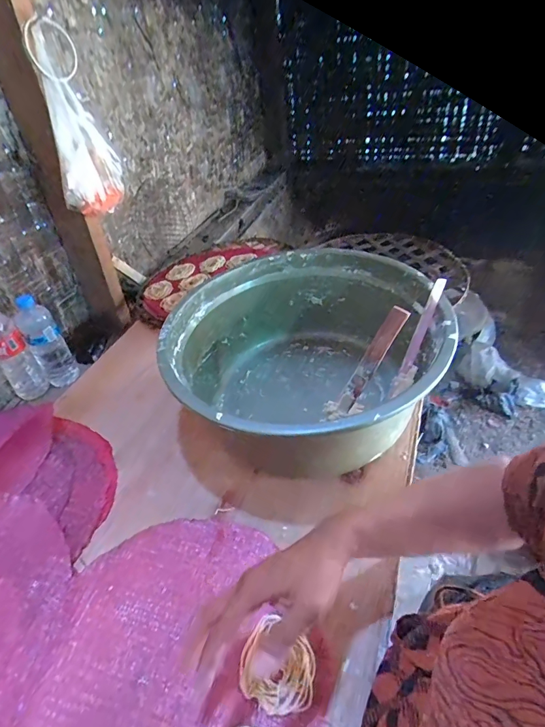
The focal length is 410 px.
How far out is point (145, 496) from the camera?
60.2 cm

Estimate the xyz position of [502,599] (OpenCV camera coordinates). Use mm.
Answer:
(159, 163, 280)

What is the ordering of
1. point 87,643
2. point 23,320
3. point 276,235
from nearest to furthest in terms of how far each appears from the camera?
point 87,643
point 23,320
point 276,235

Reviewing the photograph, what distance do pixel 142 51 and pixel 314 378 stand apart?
1.11 metres

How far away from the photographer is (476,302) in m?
1.78

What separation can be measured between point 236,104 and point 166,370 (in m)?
1.64

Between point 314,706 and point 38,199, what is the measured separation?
3.384 feet

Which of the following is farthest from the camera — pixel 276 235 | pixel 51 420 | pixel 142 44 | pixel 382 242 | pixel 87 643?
pixel 276 235

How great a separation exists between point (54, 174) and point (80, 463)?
0.62m

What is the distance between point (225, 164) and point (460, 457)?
157.6 cm

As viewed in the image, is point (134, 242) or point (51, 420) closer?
point (51, 420)

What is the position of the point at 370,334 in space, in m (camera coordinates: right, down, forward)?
(0.182, -0.054, 0.754)

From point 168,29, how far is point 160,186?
19.06 inches

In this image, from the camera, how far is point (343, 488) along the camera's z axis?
1.921 ft

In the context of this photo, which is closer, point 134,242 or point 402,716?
point 402,716

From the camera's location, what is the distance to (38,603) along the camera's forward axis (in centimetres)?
49.4

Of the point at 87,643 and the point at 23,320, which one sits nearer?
the point at 87,643

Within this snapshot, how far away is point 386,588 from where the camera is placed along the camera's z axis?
0.48m

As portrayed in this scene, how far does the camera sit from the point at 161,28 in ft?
4.12

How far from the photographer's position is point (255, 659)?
16.87 inches

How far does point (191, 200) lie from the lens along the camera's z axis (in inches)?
59.88

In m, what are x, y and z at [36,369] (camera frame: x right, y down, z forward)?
(-0.529, 0.014, 0.907)

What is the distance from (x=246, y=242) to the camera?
118.4cm
